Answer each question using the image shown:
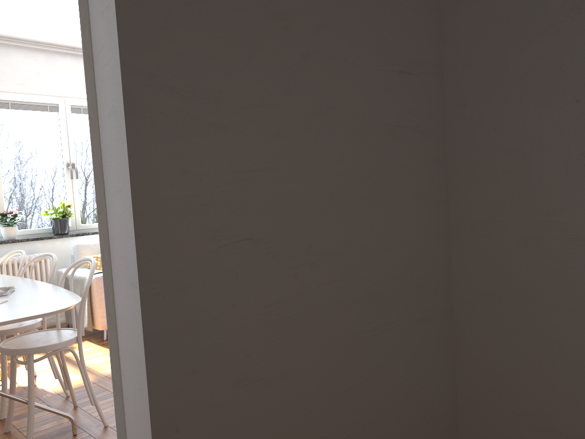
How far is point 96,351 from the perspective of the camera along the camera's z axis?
13.9ft

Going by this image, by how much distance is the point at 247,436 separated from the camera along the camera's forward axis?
1067 mm

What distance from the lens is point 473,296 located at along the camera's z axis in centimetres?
163

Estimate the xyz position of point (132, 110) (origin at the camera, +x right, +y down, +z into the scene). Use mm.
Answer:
(-279, -205, 884)

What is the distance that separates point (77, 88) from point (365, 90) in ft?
16.3

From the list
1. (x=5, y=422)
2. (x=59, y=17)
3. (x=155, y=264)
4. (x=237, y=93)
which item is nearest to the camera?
(x=155, y=264)

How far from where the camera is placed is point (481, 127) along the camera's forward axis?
1.56m

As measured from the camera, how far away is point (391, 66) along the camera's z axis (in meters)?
1.43

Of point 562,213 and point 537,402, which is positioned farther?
point 537,402

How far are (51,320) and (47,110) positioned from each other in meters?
2.26

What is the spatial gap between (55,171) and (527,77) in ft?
17.3

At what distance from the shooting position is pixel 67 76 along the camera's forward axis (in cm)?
541

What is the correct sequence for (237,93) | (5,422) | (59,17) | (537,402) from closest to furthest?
(237,93) < (537,402) < (5,422) < (59,17)

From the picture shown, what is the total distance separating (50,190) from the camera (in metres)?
5.53

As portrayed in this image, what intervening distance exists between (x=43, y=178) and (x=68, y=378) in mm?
3155

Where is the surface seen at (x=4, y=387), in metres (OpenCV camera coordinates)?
(-1.71, 0.94, 3.00)

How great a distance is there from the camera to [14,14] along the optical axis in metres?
4.36

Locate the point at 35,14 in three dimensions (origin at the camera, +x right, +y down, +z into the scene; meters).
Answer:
(-2.23, -1.86, 4.41)

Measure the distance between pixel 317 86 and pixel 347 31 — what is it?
0.65 ft

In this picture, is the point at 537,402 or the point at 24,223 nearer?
the point at 537,402

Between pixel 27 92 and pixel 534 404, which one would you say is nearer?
pixel 534 404

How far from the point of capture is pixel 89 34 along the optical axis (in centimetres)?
94

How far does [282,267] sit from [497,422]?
981 mm
